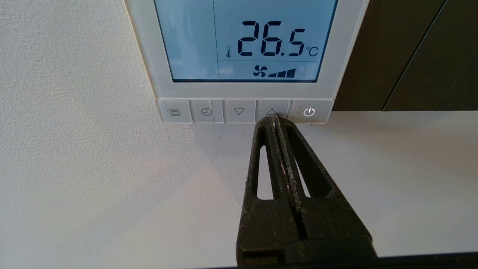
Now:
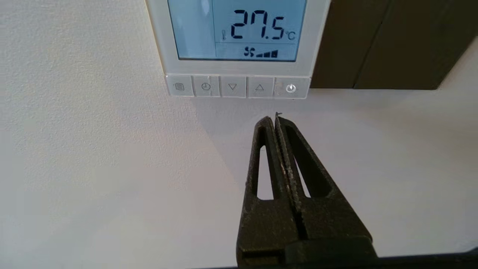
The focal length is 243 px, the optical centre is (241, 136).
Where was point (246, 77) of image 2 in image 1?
[256, 101]
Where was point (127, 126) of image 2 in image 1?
[115, 152]
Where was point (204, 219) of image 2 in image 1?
[206, 245]
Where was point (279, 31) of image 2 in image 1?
[298, 46]
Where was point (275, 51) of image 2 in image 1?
[292, 70]
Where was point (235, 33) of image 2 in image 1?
[243, 50]
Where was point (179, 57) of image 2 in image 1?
[173, 79]
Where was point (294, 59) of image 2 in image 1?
[315, 79]
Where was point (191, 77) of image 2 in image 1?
[189, 101]
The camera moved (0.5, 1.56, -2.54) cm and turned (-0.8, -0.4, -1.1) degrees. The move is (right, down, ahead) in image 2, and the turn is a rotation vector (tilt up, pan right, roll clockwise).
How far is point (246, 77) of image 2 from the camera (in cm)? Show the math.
Match in image 1: (256, 101)
Lens distortion: small
Corrected for the turn = (256, 101) rotated by (0.8, 0.4, 1.1) degrees = (258, 98)
Disparity in y = 98 - 77 = 21 px
Pixels from centre = 98 - 136 = -38 px
Depth = (focal length * move down - pixels from centre * move ahead) / disparity = (243 * 1.56 - (-38) * (-2.54)) / 21 = (379.08 - 96.52) / 21 = 282.56 / 21 = 13.5 cm
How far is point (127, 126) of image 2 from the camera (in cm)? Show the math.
Match in image 1: (115, 152)
Lens distortion: small
Corrected for the turn = (115, 152) rotated by (0.8, 0.4, 1.1) degrees = (117, 146)
Disparity in y = 146 - 126 = 20 px
Pixels from centre = 146 - 136 = 10 px
Depth = (focal length * move down - pixels from centre * move ahead) / disparity = (243 * 1.56 - 10 * (-2.54)) / 20 = (379.08 - (-25.4)) / 20 = 404.48 / 20 = 20.2 cm
